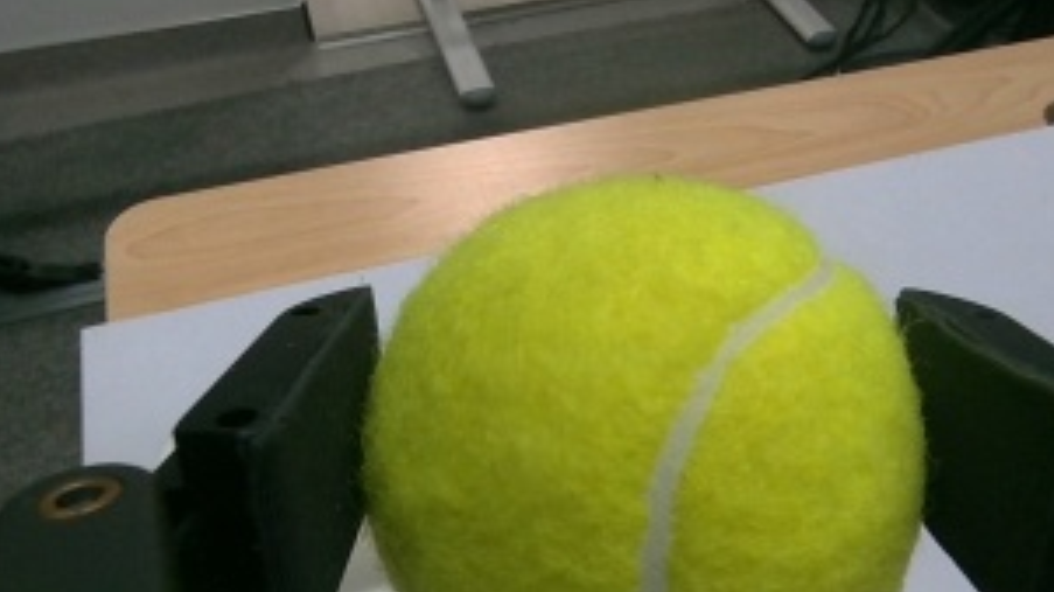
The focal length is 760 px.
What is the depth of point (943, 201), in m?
0.38
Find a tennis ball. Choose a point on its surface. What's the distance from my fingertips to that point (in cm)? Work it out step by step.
Where the fingertips would meet: pixel (617, 373), depth ≈ 10.8 cm
Tennis ball: pixel (642, 443), depth ≈ 6.0 cm
Ahead = object depth - fingertip depth = 6.0 - 10.8 = -4.8 cm
Right of the fingertips ≈ 0.0 cm
Down from the fingertips ≈ 0.8 cm
Distance = √(ahead² + right² + down²) = √((-4.8)² + 0.0² + 0.8²) = 4.9 cm
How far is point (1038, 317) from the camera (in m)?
0.34
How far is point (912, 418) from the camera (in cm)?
7.5
